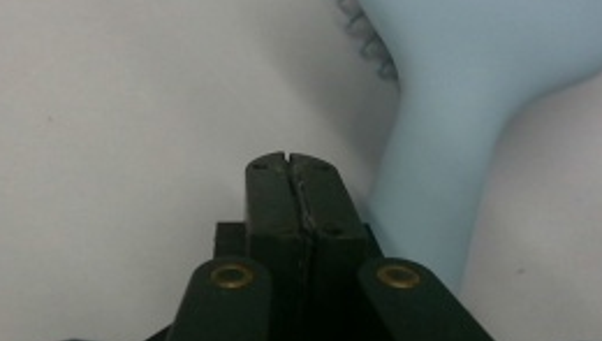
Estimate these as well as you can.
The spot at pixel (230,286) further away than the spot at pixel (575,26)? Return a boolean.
false
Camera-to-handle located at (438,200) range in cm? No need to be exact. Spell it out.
nine centimetres
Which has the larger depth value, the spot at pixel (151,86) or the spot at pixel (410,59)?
the spot at pixel (151,86)
